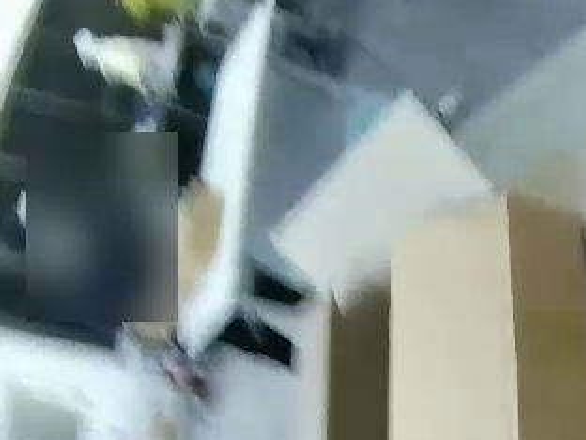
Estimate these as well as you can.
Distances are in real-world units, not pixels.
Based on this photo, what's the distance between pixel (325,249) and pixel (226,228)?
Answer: 1.13 m
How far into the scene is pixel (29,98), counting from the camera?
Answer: 5.17 m
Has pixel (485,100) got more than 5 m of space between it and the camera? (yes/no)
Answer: no
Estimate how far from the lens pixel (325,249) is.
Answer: 0.80 m
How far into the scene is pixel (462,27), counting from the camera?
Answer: 2.66 m
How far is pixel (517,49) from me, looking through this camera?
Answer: 2.25 m
